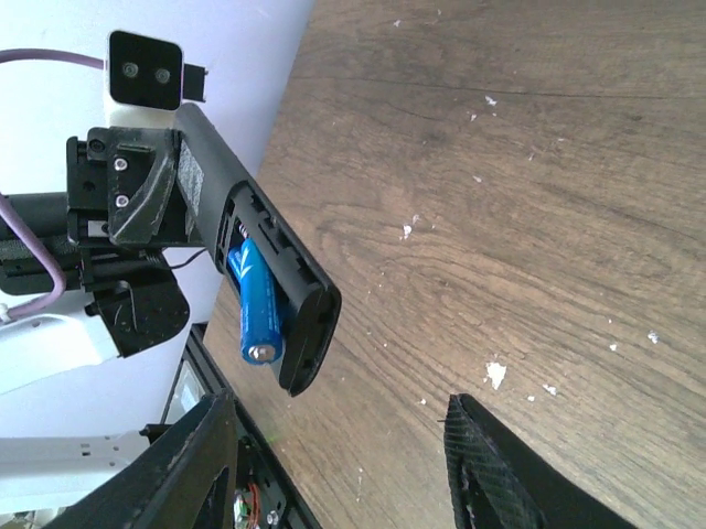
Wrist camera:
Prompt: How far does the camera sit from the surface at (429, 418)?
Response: 7.8 cm

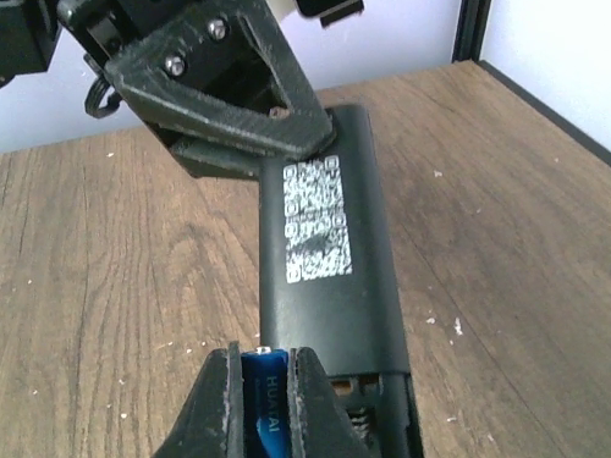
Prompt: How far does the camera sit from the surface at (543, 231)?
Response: 43.1 cm

